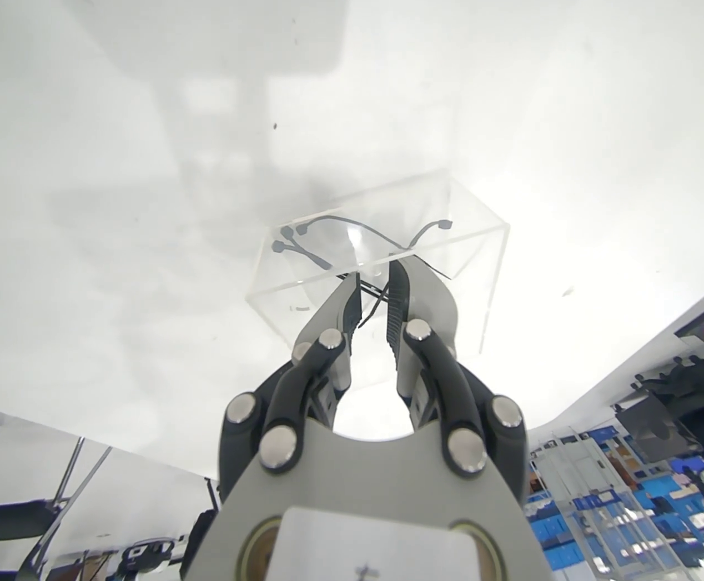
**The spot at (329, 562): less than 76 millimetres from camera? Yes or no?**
Yes.

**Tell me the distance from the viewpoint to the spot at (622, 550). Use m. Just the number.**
3.175

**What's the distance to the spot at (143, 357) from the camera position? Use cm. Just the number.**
16.9

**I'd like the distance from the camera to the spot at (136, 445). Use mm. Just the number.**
262

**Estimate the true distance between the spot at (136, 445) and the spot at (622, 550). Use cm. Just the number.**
583.0

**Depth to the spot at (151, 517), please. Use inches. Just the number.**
115.3

